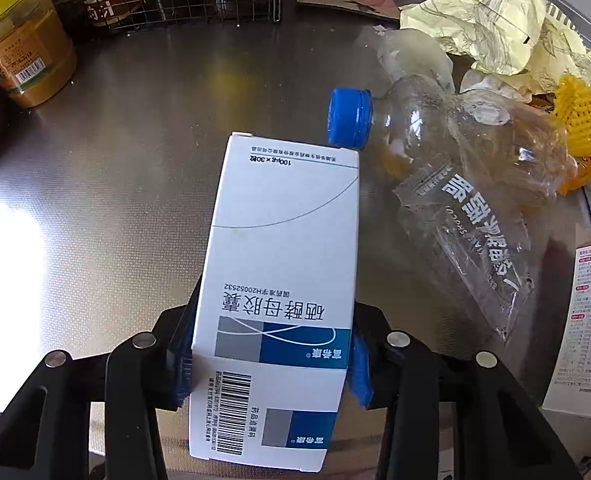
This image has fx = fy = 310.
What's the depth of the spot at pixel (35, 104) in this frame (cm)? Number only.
16.3
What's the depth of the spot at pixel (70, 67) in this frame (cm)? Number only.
17.0
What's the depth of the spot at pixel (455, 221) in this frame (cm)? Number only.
12.9
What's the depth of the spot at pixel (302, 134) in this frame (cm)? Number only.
17.5
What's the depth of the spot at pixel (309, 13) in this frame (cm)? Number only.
21.5
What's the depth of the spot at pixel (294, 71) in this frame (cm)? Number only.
19.1
